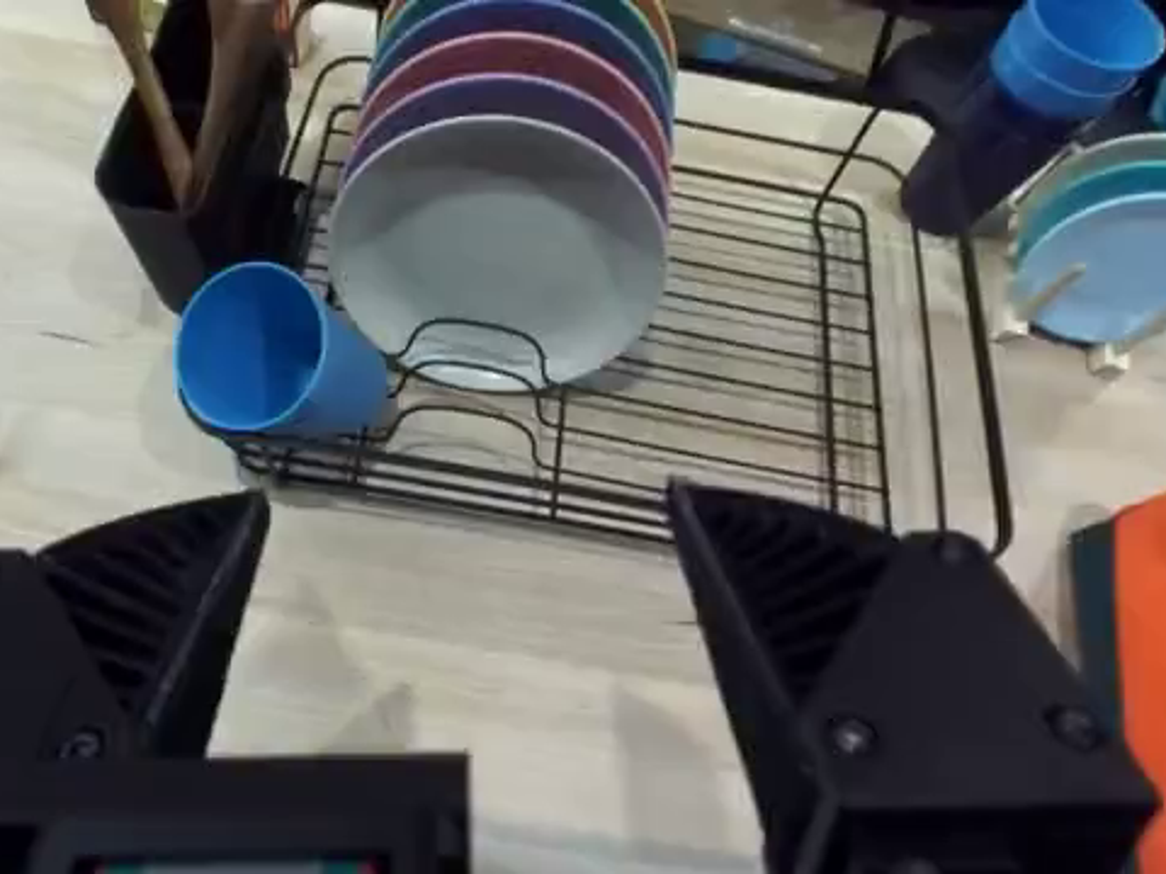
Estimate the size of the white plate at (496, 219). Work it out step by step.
Real span ≈ 17.0 cm
Edges: (331, 253), (664, 253)
Span in pixels = 664 − 331 = 333 px
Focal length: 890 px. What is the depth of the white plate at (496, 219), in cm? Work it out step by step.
Depth = focal length × real span ÷ span in pixels = 890 × 17.0 ÷ 333 = 45.4 cm
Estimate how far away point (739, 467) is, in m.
0.516
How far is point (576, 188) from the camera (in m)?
0.431
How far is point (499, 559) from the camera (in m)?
0.480
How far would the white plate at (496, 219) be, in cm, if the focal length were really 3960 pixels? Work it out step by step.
Depth = focal length × real span ÷ span in pixels = 3960 × 17.0 ÷ 333 = 202.2 cm
